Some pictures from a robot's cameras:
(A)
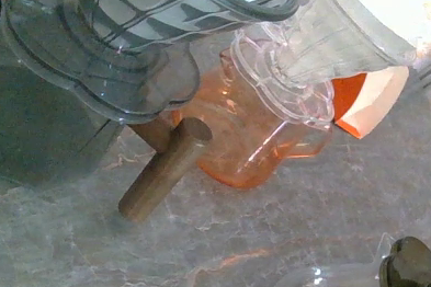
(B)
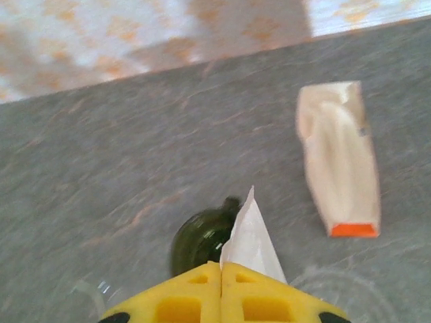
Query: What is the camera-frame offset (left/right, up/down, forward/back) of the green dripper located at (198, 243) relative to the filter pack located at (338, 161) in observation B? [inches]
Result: left 5.6; down 3.6; forward 1.8
